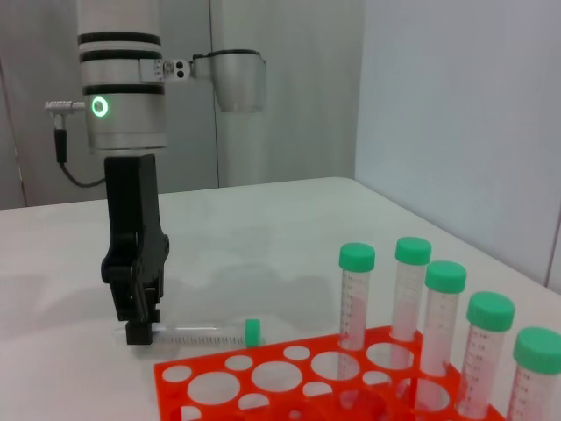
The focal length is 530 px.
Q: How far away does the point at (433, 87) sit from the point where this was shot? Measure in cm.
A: 65.9 cm
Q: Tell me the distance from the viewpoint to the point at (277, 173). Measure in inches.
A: 52.1 in
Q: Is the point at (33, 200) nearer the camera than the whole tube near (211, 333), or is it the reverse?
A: the whole tube near (211, 333)
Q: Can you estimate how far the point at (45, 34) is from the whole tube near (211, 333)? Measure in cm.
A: 126.2 cm
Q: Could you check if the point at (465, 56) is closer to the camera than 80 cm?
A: yes
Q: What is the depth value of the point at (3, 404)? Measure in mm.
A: 369 mm
